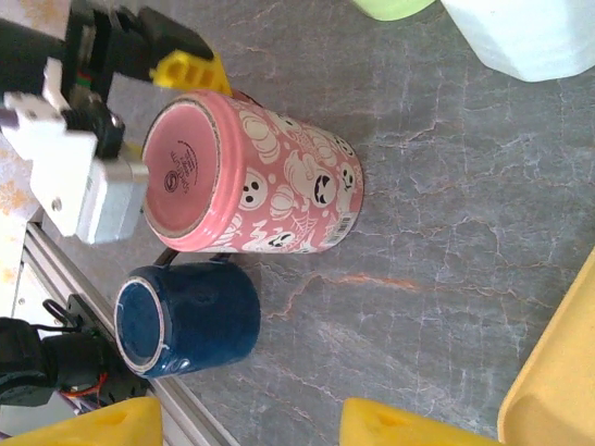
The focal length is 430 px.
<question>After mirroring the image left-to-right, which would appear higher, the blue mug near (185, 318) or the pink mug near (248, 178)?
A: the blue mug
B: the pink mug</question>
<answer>B</answer>
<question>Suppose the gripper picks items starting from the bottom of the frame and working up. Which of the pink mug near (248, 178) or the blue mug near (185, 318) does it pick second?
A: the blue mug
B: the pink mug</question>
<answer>B</answer>
